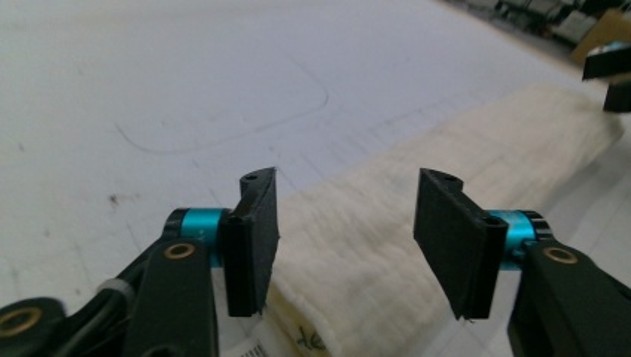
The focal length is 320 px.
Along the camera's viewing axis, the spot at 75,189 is 5.9 inches out.
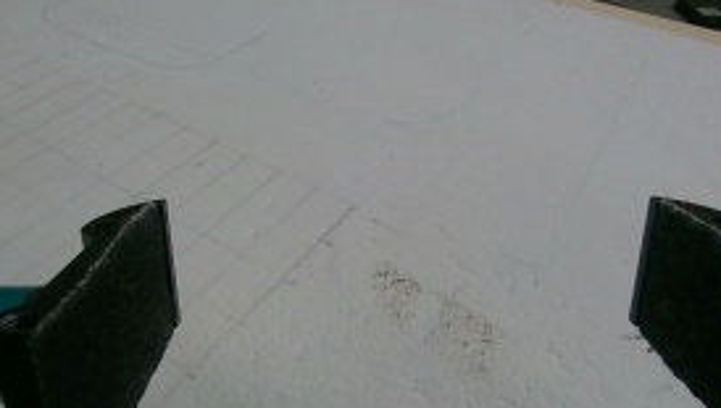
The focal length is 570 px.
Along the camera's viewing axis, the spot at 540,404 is 6.9 inches out.
